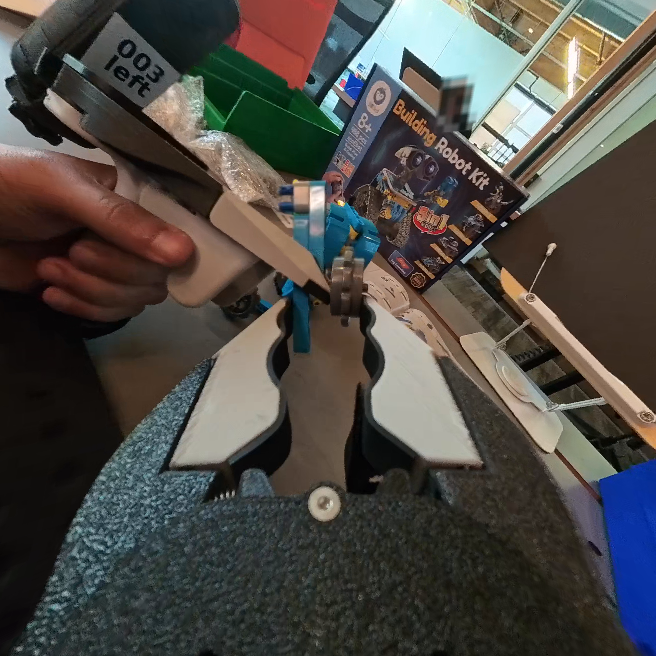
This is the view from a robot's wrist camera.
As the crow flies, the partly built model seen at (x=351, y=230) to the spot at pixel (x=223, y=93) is 53 cm.
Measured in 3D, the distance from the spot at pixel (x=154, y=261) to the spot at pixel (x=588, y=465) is 71 cm.
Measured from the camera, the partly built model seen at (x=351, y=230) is 26 cm away.
